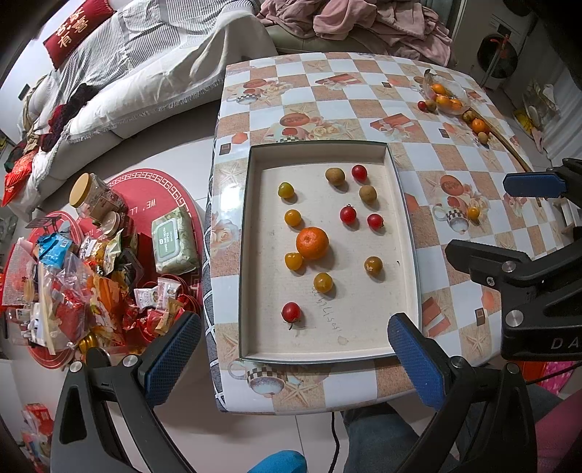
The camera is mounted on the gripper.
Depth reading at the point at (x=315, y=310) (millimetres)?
approximately 262 mm
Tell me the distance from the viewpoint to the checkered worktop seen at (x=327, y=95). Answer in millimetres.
approximately 375 mm
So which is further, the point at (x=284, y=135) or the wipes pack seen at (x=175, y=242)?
the wipes pack seen at (x=175, y=242)
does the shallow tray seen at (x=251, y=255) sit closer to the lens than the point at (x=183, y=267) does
yes
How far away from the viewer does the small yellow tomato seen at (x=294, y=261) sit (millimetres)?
approximately 265 mm
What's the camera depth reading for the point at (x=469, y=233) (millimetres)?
approximately 276 mm
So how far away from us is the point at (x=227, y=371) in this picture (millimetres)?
approximately 250 mm
